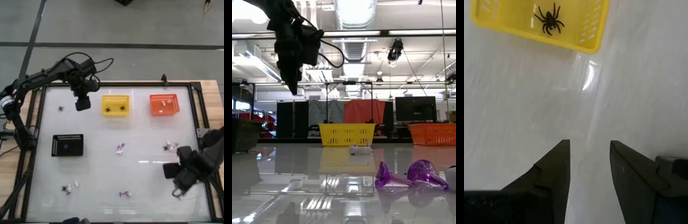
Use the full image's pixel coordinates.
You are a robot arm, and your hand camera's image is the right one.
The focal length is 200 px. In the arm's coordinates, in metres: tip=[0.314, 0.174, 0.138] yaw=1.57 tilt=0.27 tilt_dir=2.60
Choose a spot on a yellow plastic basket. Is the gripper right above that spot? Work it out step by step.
Yellow plastic basket: at (584, 39)
Going straight down, the gripper lands at: (565, 116)
Error right in the image ≈ 0.019 m
Error up in the image ≈ 0.087 m
Image right, in the arm's axes = (cos(yaw), sin(yaw)) = (cos(1.57), sin(1.57)) = (0.001, 1.000)
Image up, in the arm's axes = (-sin(yaw), cos(yaw)) = (-1.000, 0.001)
Move = error right × image right + error up × image up = 0.019 × (0.001, 1.000) + 0.087 × (-1.000, 0.001) = (-0.087, 0.019) m
Target = tip + move = (0.314, 0.174) + (-0.087, 0.019) = (0.227, 0.193) m
Length of the move = √((-0.087)² + 0.019²) = 0.089 m
Lined up (within 0.02 m)? 0.089 ≥ 0.02, so no
